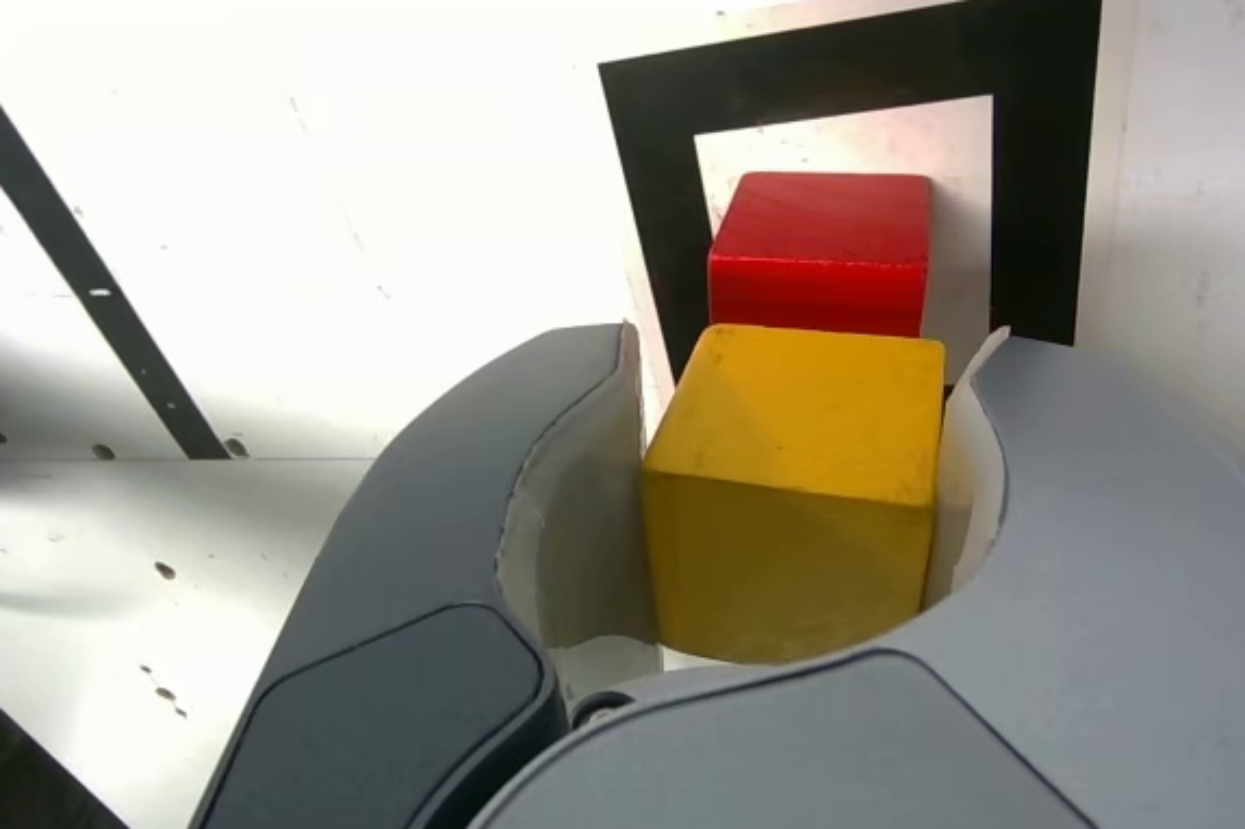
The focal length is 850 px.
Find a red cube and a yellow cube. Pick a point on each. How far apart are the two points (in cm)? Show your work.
Red cube: pixel (818, 252), depth ≈ 15.7 cm
Yellow cube: pixel (788, 465), depth ≈ 11.0 cm
Difference across the image ≈ 3.9 cm
Depth difference = 15.7 - 11.0 = 4.7 cm
Straight-line distance = √(difference across the image² + depth difference²) = √(3.9² + 4.7²) = 6.1 cm
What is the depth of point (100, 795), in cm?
56.3
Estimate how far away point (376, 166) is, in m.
0.21
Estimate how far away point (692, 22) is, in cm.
17.2
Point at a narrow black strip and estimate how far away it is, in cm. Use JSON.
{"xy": [50, 213], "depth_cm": 24.9}
